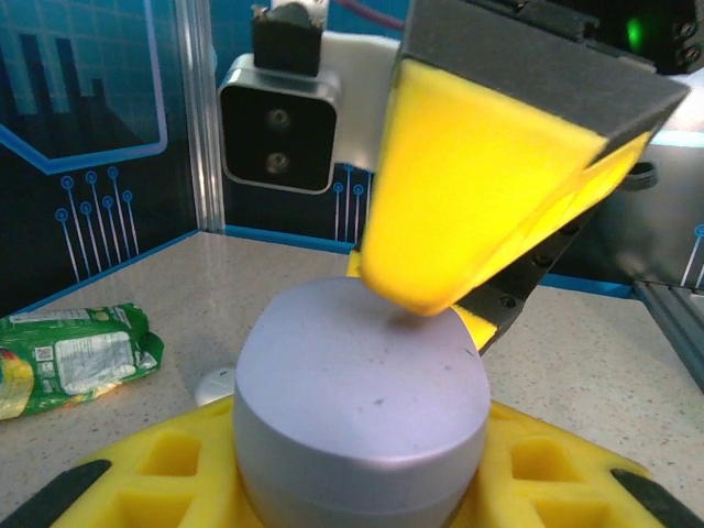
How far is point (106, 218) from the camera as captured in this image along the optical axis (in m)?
0.618

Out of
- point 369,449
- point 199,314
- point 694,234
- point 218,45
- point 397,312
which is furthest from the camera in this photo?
point 218,45

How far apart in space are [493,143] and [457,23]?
0.093 feet

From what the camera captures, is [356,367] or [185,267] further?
[185,267]

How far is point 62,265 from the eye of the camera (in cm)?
56.3

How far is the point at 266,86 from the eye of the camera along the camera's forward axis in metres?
0.141

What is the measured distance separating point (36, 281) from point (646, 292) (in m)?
0.817

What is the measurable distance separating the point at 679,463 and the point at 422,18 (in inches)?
15.44

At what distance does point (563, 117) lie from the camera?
6.1 centimetres

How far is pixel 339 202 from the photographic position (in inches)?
29.42

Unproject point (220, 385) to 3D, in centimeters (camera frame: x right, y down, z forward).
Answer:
(-10.9, 10.1, 35.4)

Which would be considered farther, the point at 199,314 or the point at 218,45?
the point at 218,45

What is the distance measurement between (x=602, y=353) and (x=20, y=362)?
55.3 cm

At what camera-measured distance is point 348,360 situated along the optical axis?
0.063 meters

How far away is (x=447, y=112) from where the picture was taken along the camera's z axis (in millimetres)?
64

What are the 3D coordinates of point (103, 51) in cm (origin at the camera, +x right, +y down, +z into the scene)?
(-33.6, -28.8, 57.4)

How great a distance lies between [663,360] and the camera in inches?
17.56

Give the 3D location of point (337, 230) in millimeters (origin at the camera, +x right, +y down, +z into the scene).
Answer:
(-26, -59, 769)

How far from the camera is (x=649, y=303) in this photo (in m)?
0.570

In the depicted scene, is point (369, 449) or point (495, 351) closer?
point (369, 449)

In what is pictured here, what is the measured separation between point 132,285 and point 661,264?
0.743 metres

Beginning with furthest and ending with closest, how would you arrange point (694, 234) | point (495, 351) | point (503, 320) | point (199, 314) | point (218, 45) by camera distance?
point (218, 45) → point (694, 234) → point (199, 314) → point (495, 351) → point (503, 320)
